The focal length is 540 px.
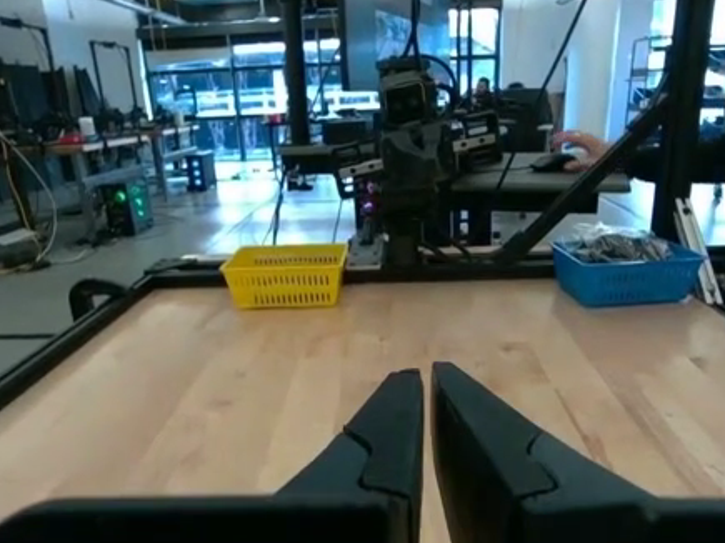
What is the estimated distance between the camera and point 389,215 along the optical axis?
2.468ft

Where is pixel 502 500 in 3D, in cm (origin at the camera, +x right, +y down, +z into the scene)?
(1.7, 2.7, 6.3)

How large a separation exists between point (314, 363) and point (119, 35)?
4957 mm

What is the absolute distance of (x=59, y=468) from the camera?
39.7 centimetres

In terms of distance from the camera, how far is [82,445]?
0.424 metres

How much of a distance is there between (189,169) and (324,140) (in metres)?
3.547

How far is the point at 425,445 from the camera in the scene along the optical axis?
38.4cm

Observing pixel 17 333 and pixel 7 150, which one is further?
pixel 7 150

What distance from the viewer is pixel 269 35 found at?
4425 millimetres

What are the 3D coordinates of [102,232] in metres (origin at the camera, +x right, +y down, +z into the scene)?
(-1.911, -0.286, 3.995)

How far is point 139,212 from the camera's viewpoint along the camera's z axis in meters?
4.037

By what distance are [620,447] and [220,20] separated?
491.9cm

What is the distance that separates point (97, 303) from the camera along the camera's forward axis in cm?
71.8

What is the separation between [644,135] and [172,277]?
0.674 metres

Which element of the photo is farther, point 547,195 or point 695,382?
point 547,195

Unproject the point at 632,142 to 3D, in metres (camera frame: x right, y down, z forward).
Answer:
(0.351, -0.168, 0.697)

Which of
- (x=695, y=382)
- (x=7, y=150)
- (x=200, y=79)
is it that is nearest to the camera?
(x=695, y=382)

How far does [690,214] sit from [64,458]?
0.747 metres

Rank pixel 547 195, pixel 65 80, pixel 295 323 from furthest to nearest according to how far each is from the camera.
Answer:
pixel 65 80
pixel 547 195
pixel 295 323

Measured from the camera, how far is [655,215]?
726mm

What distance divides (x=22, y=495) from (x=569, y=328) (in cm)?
51.6

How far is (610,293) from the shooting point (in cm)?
63.4
